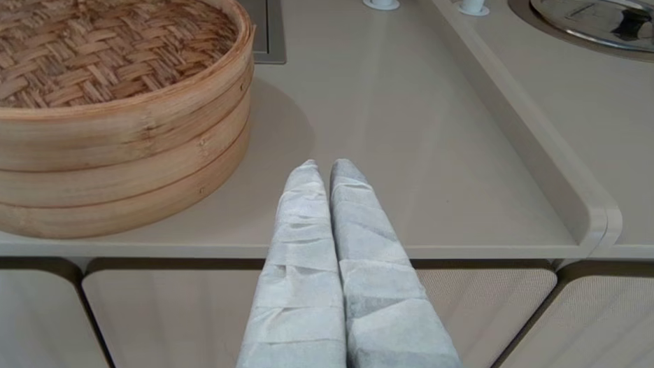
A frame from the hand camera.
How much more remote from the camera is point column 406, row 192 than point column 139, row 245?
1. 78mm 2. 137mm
1
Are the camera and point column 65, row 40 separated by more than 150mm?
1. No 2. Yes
2
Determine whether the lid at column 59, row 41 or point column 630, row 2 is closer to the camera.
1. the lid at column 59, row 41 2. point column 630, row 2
1
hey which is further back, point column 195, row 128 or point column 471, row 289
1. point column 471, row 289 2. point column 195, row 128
1
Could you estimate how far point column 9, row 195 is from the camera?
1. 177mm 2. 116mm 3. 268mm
3
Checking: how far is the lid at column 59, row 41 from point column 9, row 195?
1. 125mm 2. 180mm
1
